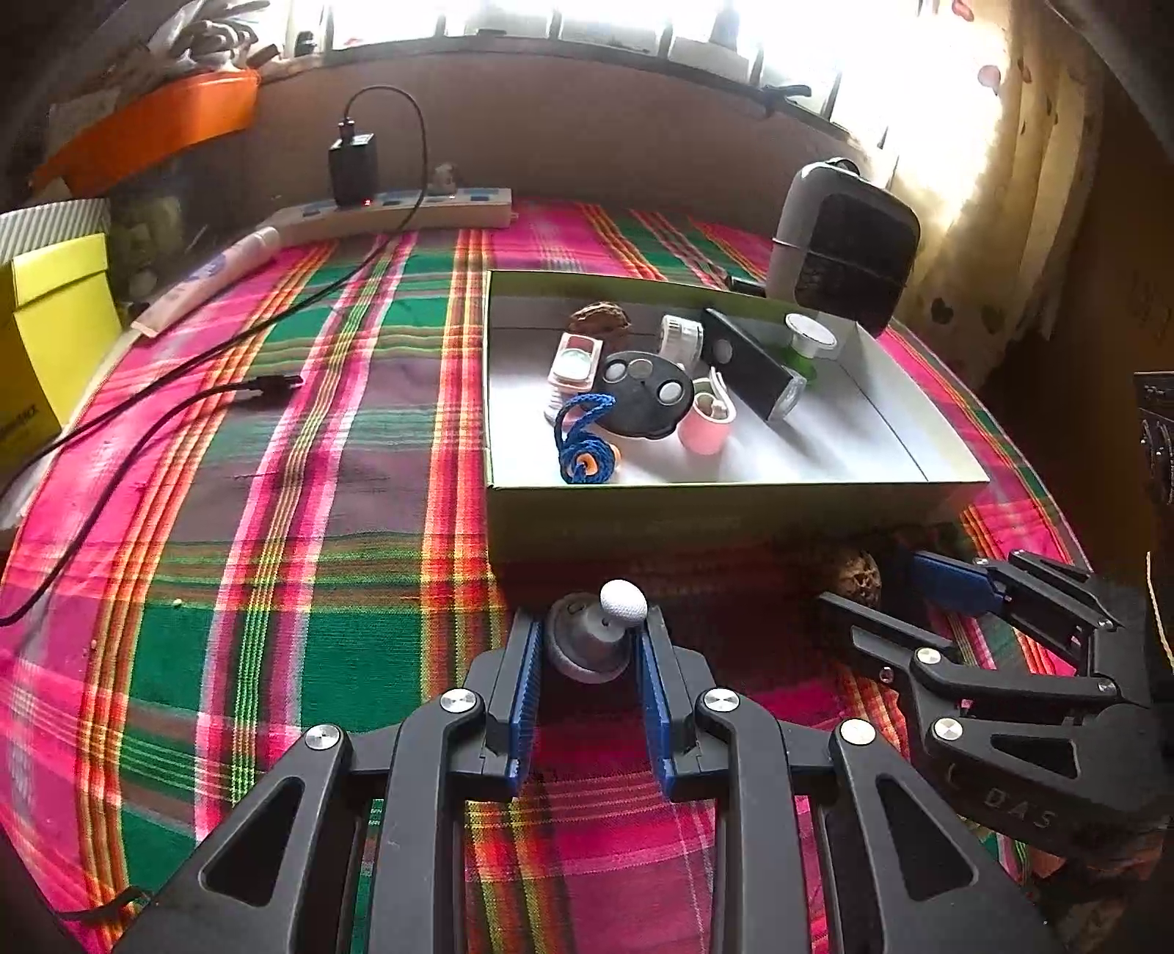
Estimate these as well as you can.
Going straight from the box at (866, 455) to the white knob at (621, 601) covers 184 mm.
The real width of the white knob at (621, 601) is roughly 11 mm.
Along the camera's viewing axis, the box at (866, 455) is 210 mm out.
The range from the camera to the plaid cloth at (283, 568) is 124 mm.
From where the picture was taken, the white knob at (621, 601) is about 103 mm away.
